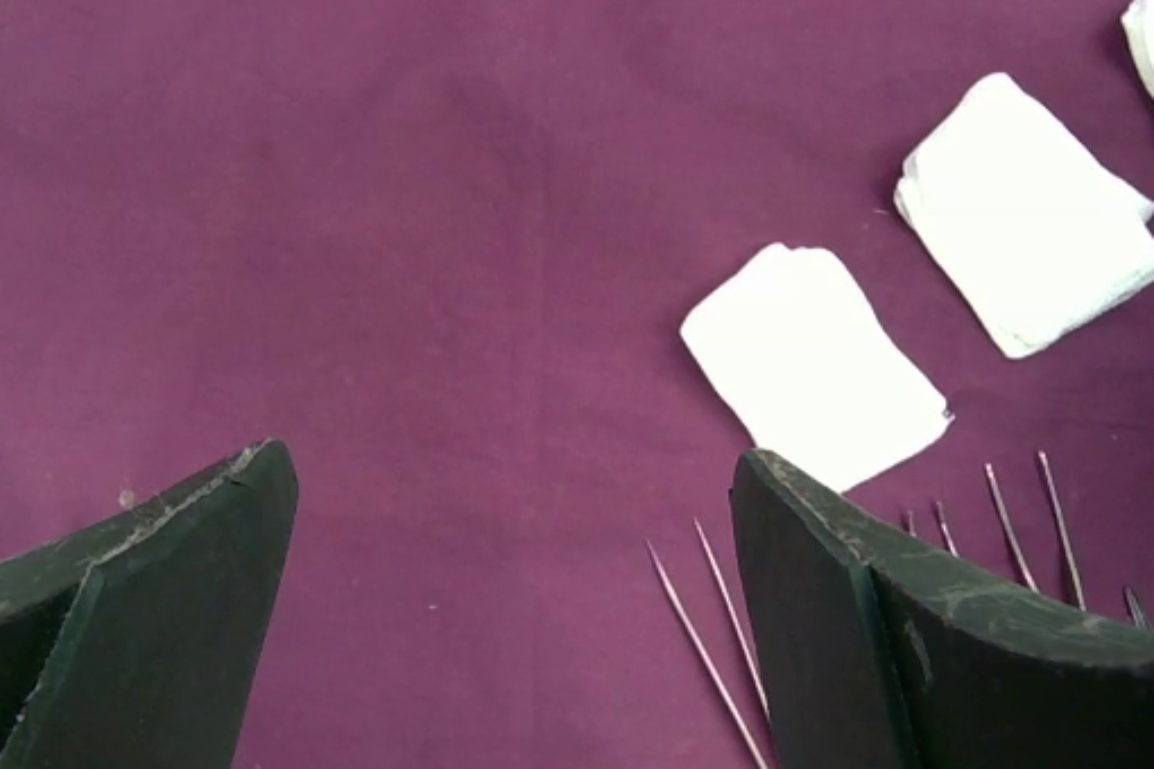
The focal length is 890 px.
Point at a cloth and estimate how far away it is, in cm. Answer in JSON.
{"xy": [1037, 234], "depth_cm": 26.2}
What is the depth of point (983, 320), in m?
0.267
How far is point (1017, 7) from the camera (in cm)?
28.2
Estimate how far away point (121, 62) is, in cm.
29.2
